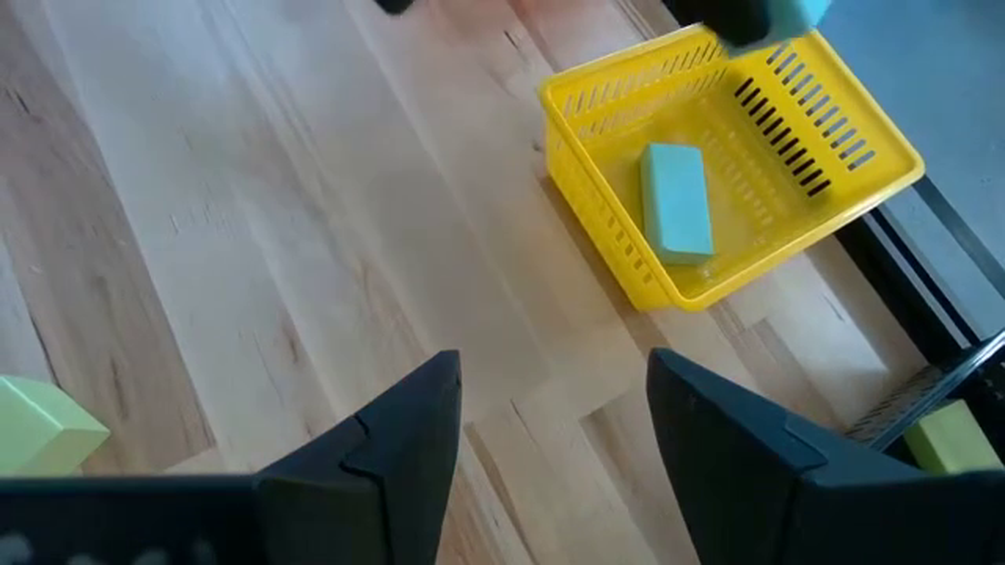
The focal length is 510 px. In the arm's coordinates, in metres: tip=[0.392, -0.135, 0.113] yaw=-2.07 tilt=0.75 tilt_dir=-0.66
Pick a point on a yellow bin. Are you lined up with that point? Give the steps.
Yellow bin: at (811, 157)
Spot straight below the gripper: (495, 428)
Offset right in the image ≈ 0.166 m
Offset up in the image ≈ 0.143 m
Image right, in the arm's axes = (cos(yaw), sin(yaw)) = (cos(-2.07), sin(-2.07)) = (-0.479, -0.878)
Image up, in the arm's axes = (-sin(yaw), cos(yaw)) = (0.878, -0.479)
Move = offset right * image right + offset up * image up = 0.166 * (-0.479, -0.878) + 0.143 * (0.878, -0.479) = (0.046, -0.214) m
Goal = tip + move = (0.392, -0.135) + (0.046, -0.214) = (0.438, -0.349) m
Distance to move = sqrt(0.046^2 + (-0.214)^2) = 0.219 m
Lined up (within 0.02 m)? 0.219 >= 0.02, so no
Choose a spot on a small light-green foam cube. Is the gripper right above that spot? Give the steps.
Small light-green foam cube: at (54, 433)
Spot straight below the gripper: (495, 428)
Offset right in the image ≈ -0.151 m
Offset up in the image ≈ -0.008 m
Image right, in the arm's axes = (cos(yaw), sin(yaw)) = (cos(-2.07), sin(-2.07)) = (-0.479, -0.878)
Image up, in the arm's axes = (-sin(yaw), cos(yaw)) = (0.878, -0.479)
Move = offset right * image right + offset up * image up = -0.151 * (-0.479, -0.878) + (-0.008) * (0.878, -0.479) = (0.065, 0.136) m
Goal = tip + move = (0.392, -0.135) + (0.065, 0.136) = (0.457, 0.001) m
Distance to move = sqrt(0.065^2 + 0.136^2) = 0.151 m
Lined up (within 0.02 m)? 0.151 >= 0.02, so no
